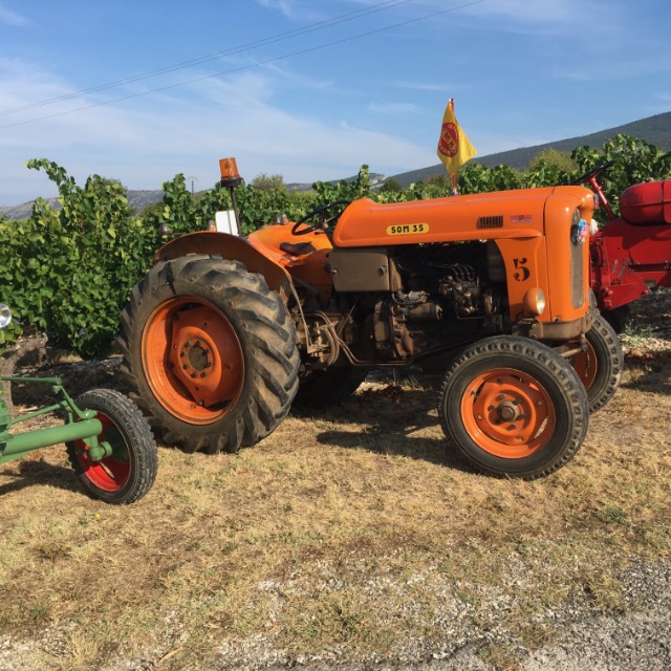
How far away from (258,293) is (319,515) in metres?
1.49

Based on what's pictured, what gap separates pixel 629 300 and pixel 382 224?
3274 millimetres

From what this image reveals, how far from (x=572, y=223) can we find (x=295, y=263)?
1889 millimetres

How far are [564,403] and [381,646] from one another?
5.94 ft

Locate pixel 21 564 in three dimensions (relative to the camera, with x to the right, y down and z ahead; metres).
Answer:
(-1.41, 1.03, 3.19)

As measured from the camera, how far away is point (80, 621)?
2.69 metres

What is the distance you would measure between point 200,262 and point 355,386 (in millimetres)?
1806

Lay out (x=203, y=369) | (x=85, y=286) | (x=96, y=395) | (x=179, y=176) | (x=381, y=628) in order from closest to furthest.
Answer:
(x=381, y=628) < (x=96, y=395) < (x=203, y=369) < (x=85, y=286) < (x=179, y=176)

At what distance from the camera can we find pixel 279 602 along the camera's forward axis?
2730 millimetres

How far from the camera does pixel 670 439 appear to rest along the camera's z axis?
14.3 feet

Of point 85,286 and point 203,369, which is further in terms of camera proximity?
point 85,286

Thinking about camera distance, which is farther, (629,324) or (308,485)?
(629,324)

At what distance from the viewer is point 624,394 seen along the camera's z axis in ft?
17.9

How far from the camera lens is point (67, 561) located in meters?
3.21

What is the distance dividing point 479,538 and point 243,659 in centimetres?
125

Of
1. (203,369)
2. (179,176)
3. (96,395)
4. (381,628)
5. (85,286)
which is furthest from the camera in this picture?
(179,176)

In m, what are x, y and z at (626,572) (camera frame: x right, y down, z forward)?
(1.14, 0.93, 2.78)

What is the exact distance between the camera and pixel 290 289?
471 centimetres

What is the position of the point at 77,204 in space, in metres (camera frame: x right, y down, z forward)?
(-2.69, -1.36, 7.39)

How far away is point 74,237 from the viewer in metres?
7.24

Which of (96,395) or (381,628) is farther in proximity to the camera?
(96,395)

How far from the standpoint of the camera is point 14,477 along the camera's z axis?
4.45 m

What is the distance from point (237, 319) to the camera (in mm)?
4359
